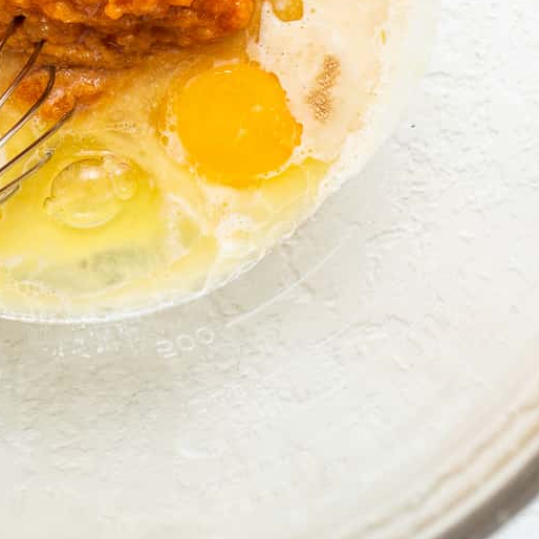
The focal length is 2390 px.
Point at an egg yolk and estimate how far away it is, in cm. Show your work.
Location: (233, 124)
Edge pixels: (190, 74), (277, 171)
Size in pixels = sqrt((277 - 190)^2 + (171 - 74)^2) = 130 px
Real size: about 3.4 cm
Distance = focal length * real size / size in pixels = 2390 * 3.4 / 130 = 62.5 cm
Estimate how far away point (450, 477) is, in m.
0.59
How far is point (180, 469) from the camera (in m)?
0.61
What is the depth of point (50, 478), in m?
0.61
